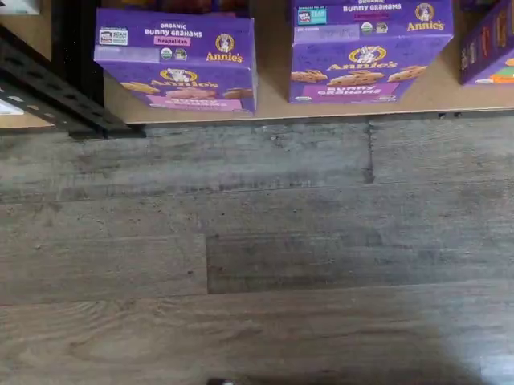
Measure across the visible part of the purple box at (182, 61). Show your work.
Physical size: about 13.9 cm
Edge pixels: (95, 56), (255, 66)
Apparent size = sqrt((255 - 95)^2 + (66 - 56)^2) = 160 px
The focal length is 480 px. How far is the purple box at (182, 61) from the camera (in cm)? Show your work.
Depth = focal length * physical size / apparent size = 480 * 13.9 / 160 = 41.7 cm
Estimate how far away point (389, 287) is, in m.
0.667
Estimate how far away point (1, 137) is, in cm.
70.0
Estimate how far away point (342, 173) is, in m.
0.682
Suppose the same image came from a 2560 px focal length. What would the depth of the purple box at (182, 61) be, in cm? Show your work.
Depth = focal length * physical size / apparent size = 2560 * 13.9 / 160 = 222.4 cm
